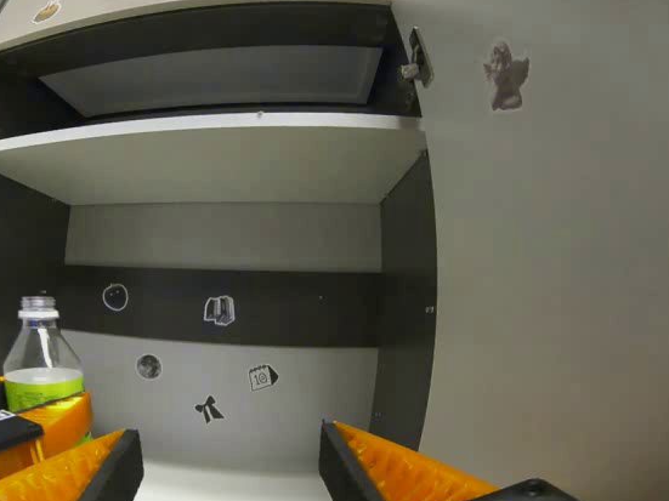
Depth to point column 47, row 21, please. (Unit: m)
about 0.274 m

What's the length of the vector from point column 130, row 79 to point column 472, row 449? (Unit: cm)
about 59.3 cm

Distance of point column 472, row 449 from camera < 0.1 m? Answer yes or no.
no

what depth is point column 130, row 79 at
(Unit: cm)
about 43.8 cm

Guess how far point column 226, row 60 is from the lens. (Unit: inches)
about 16.7 in

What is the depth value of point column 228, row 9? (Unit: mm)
about 314 mm

